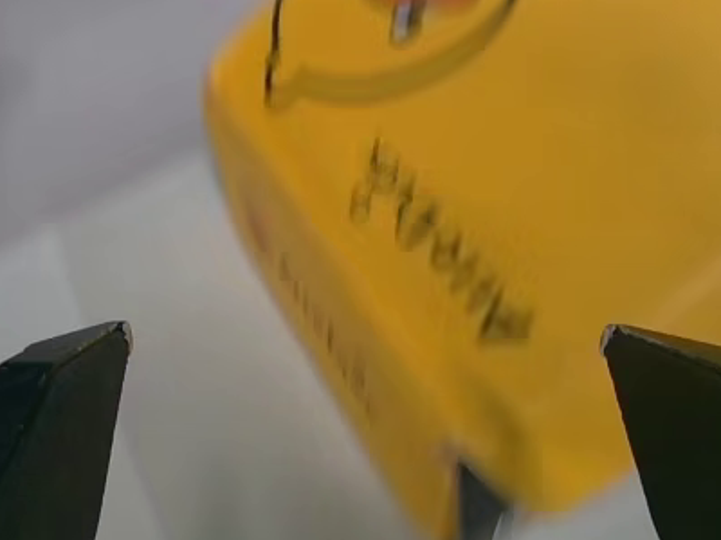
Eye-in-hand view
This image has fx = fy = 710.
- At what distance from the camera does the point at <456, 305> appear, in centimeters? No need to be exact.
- The depth is 18 cm.
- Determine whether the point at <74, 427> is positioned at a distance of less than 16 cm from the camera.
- Yes.
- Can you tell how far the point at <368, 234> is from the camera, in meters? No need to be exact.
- Depth: 0.20 m.
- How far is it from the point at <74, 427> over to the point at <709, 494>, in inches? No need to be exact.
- They're about 3 in apart.
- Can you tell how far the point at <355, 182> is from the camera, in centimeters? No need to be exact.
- It's roughly 21 cm from the lens.
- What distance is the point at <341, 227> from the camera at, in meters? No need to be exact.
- Its depth is about 0.20 m.
